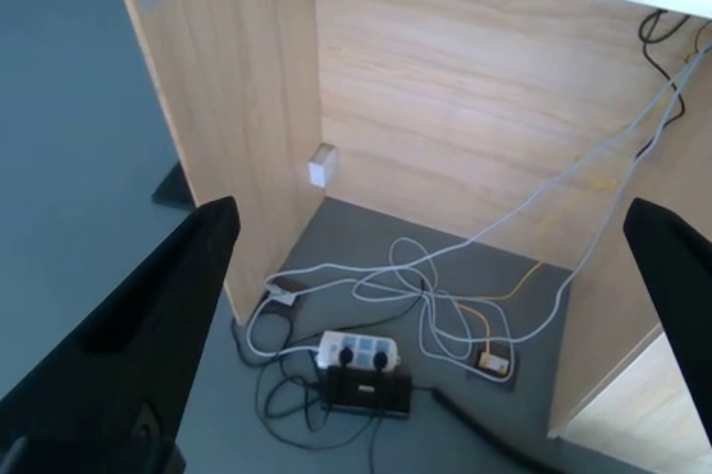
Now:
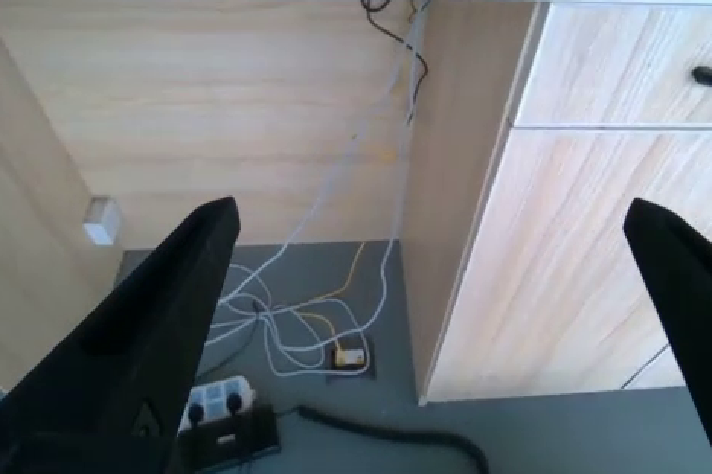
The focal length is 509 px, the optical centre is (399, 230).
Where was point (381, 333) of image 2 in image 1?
[531, 353]
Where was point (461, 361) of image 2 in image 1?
[614, 412]
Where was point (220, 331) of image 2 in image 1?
[386, 294]
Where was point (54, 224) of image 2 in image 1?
[294, 156]
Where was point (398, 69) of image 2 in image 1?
[652, 105]
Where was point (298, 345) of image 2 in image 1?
[449, 332]
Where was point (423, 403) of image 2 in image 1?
[552, 435]
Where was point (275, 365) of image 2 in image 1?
[423, 342]
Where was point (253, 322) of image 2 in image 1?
[416, 297]
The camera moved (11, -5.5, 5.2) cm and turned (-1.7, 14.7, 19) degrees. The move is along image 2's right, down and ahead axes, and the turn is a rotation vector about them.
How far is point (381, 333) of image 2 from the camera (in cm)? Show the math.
Match in image 1: (531, 353)
Lens distortion: small
With the camera's turn undone = (531, 353) rotated by (1.7, -14.7, -19) degrees = (428, 306)
Shift in x = 428 − 381 = 47 px
Pixels from centre = 428 − 399 = 29 px
Depth = (focal length × move right − pixels from centre × move ahead) / shift = (509 × 11 − 29 × 5.2) / 47 = (5599 − 150.8) / 47 = 5448.2 / 47 = 115.9 cm
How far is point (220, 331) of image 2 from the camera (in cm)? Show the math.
Match in image 1: (386, 294)
Lens distortion: small
With the camera's turn undone = (386, 294) rotated by (1.7, -14.7, -19) degrees = (274, 304)
Shift in x = 274 − 220 = 54 px
Pixels from centre = 274 − 399 = -125 px
Depth = (focal length × move right − pixels from centre × move ahead) / shift = (509 × 11 − (-125) × 5.2) / 54 = (5599 − (-650)) / 54 = 6249 / 54 = 115.7 cm
